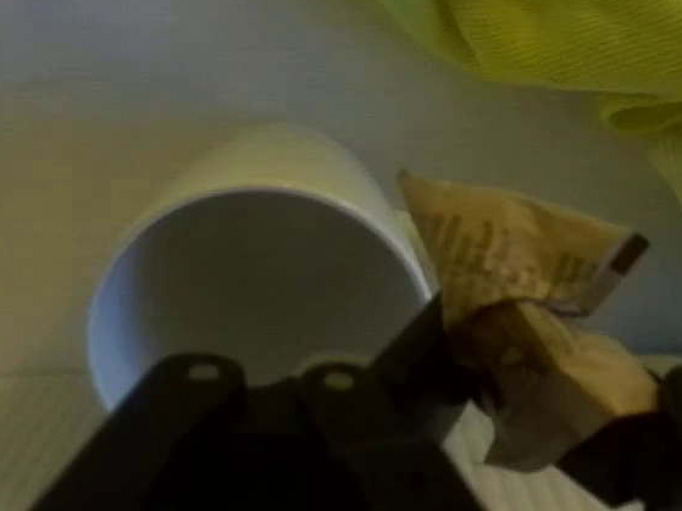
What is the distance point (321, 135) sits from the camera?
0.972 feet

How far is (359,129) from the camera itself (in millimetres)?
298

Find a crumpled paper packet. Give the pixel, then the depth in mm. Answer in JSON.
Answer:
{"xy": [531, 342], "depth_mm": 141}

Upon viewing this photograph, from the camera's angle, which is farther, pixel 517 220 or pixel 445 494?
pixel 517 220

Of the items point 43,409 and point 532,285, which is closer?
point 532,285

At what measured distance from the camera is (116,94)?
293 millimetres

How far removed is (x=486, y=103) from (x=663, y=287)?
9.3cm

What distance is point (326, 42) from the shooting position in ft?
0.940

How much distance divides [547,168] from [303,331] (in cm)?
9.9

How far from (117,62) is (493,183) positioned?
13.2 cm

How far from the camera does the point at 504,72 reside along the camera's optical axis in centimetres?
26.9

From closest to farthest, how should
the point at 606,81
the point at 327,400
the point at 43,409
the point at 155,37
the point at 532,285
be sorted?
the point at 327,400, the point at 532,285, the point at 606,81, the point at 155,37, the point at 43,409

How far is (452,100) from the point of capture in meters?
0.294

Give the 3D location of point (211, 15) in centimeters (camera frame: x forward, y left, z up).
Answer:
(28.3, 4.2, 7.7)

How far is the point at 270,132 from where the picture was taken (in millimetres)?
285

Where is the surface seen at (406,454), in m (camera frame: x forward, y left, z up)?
(0.106, -0.008, -0.023)

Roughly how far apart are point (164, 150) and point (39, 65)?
0.161 ft

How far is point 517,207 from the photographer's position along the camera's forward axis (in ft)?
0.498
